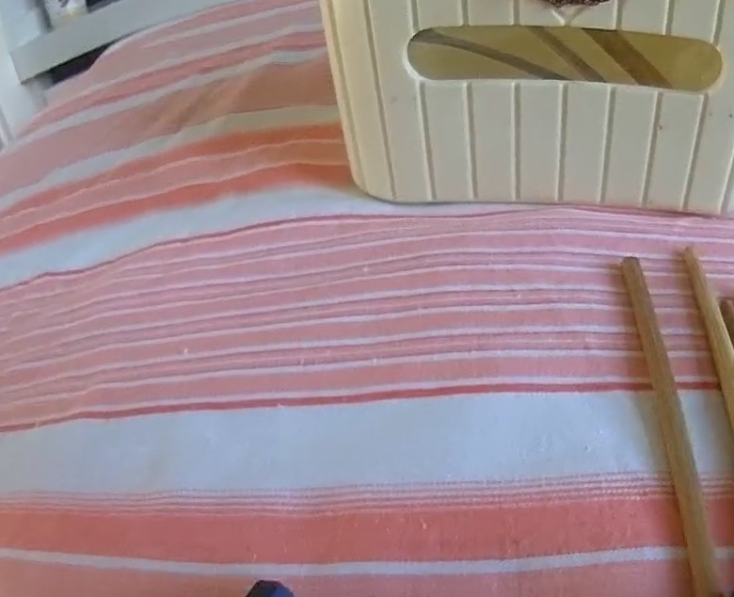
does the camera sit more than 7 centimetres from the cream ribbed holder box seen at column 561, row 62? yes
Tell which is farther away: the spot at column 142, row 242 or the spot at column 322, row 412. spot at column 142, row 242
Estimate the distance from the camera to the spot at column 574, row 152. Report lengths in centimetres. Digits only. 18.2
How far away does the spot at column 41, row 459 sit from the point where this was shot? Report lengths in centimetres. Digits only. 15.8
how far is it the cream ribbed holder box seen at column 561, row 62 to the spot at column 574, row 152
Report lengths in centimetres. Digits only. 3.2
